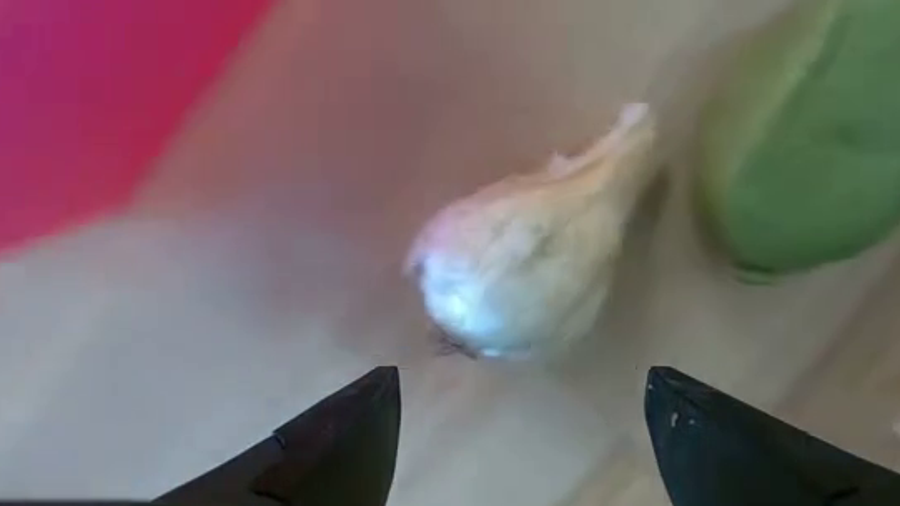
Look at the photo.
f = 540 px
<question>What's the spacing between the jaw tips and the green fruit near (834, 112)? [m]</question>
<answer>The fingertips are 0.074 m from the green fruit near (834, 112).</answer>
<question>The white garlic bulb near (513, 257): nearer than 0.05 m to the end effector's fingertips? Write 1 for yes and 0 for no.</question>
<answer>1</answer>
